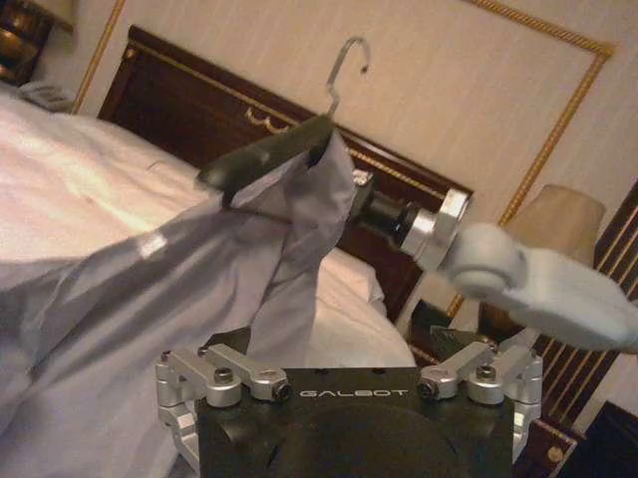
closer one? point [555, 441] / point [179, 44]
point [555, 441]
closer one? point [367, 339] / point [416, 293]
point [367, 339]
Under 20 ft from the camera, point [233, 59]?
yep
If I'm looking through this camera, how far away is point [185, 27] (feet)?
6.9
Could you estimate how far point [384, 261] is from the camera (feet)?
6.1
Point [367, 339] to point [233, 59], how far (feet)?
5.8
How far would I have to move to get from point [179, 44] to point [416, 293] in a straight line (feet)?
5.9
